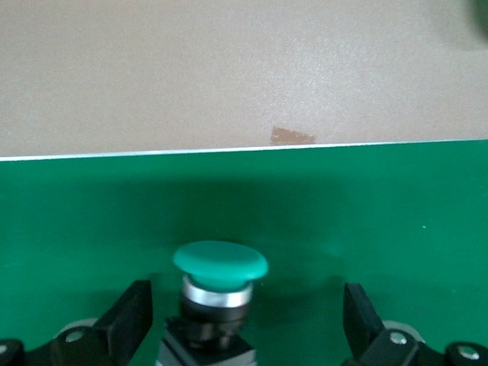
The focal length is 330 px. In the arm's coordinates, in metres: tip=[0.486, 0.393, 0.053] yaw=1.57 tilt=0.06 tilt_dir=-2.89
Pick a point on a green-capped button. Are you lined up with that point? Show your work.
Green-capped button: pixel (218, 265)
Spot straight below the gripper: (251, 291)
Error right in the picture ≈ -0.012 m
Error up in the picture ≈ 0.022 m
Picture right, in the arm's axes = (cos(yaw), sin(yaw)) = (cos(1.57), sin(1.57)) = (0.001, 1.000)
Picture up, in the arm's axes = (-sin(yaw), cos(yaw)) = (-1.000, 0.001)
Move = error right * picture right + error up * picture up = -0.012 * (0.001, 1.000) + 0.022 * (-1.000, 0.001) = (-0.022, -0.012) m
Target = tip + move = (0.486, 0.393) + (-0.022, -0.012) = (0.464, 0.381) m
Distance to move = sqrt((-0.022)^2 + (-0.012)^2) = 0.025 m
Lined up (within 0.02 m)? 0.025 >= 0.02, so no
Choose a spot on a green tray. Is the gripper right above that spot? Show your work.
Green tray: pixel (429, 223)
Spot straight below the gripper: (251, 291)
Error right in the picture ≈ 0.084 m
Error up in the picture ≈ 0.035 m
Picture right, in the arm's axes = (cos(yaw), sin(yaw)) = (cos(1.57), sin(1.57)) = (0.001, 1.000)
Picture up, in the arm's axes = (-sin(yaw), cos(yaw)) = (-1.000, 0.001)
Move = error right * picture right + error up * picture up = 0.084 * (0.001, 1.000) + 0.035 * (-1.000, 0.001) = (-0.035, 0.084) m
Target = tip + move = (0.486, 0.393) + (-0.035, 0.084) = (0.451, 0.477) m
Distance to move = sqrt((-0.035)^2 + 0.084^2) = 0.091 m
Lined up (within 0.02 m)? 0.091 >= 0.02, so no
